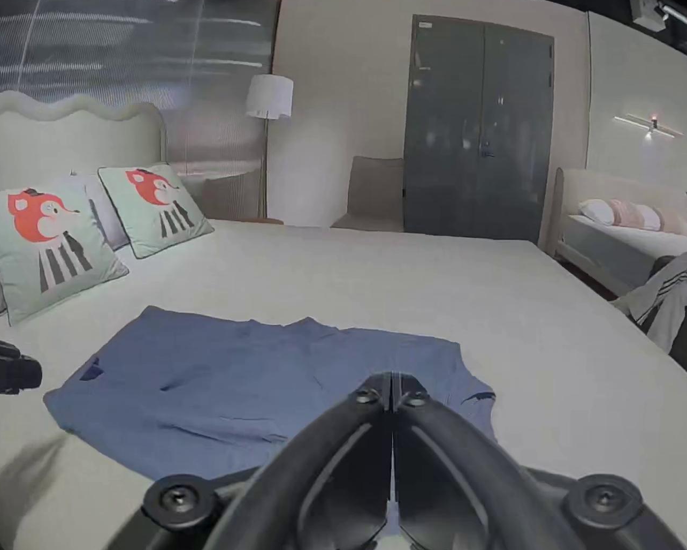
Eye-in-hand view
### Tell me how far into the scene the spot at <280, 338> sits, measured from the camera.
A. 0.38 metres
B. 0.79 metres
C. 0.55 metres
C. 0.55 metres

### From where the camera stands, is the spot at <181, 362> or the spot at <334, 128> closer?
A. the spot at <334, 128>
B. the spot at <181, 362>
B. the spot at <181, 362>

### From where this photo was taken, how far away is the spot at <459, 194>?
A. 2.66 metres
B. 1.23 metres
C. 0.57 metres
A. 2.66 metres

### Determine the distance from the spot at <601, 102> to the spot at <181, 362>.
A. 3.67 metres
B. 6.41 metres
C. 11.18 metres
A. 3.67 metres

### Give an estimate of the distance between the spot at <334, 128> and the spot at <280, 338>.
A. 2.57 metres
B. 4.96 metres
A. 2.57 metres

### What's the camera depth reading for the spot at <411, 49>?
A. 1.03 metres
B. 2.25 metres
B. 2.25 metres

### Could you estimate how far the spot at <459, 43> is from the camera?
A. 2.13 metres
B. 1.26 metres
A. 2.13 metres

